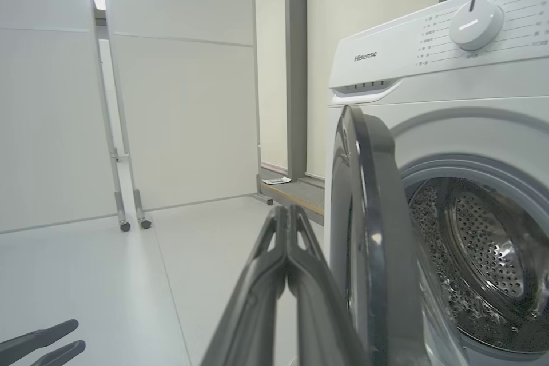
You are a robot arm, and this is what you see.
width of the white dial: 57 mm
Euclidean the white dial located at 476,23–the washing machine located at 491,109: 109 mm
